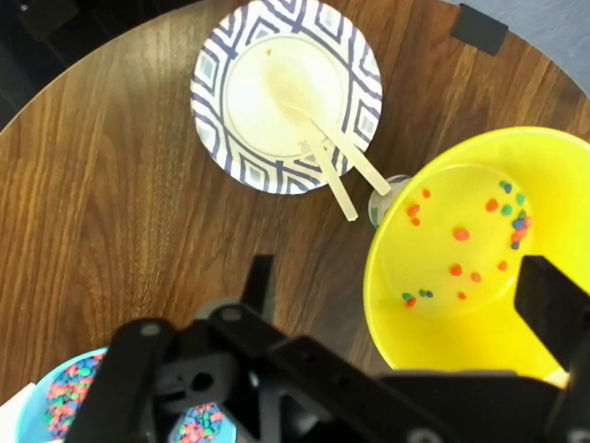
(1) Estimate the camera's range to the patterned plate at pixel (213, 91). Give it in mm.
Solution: 355
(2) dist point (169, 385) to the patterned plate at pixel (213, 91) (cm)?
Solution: 28.7
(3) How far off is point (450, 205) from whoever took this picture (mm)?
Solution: 312
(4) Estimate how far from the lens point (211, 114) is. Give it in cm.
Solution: 35.3
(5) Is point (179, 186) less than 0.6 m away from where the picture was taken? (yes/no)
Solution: yes
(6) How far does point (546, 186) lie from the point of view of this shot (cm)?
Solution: 29.7
